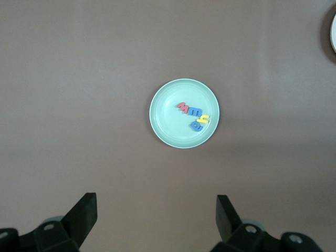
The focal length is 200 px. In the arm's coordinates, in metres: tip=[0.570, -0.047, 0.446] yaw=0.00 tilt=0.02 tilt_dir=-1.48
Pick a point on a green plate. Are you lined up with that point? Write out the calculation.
Green plate: at (168, 121)
Spot straight below the gripper: (165, 132)
Offset right in the image ~ 0.007 m
Offset up in the image ~ 0.035 m
Image right, in the arm's axes = (cos(yaw), sin(yaw)) = (cos(0.00), sin(0.00)) = (1.000, 0.000)
Image up, in the arm's axes = (-sin(yaw), cos(yaw)) = (0.000, 1.000)
Move = offset right * image right + offset up * image up = 0.007 * (1.000, 0.000) + 0.035 * (0.000, 1.000) = (0.007, 0.035) m
Target = tip + move = (0.570, -0.047) + (0.007, 0.035) = (0.577, -0.012) m
Distance to move = sqrt(0.007**2 + 0.035**2) = 0.036 m
Lined up (within 0.02 m)? 0.036 >= 0.02, so no
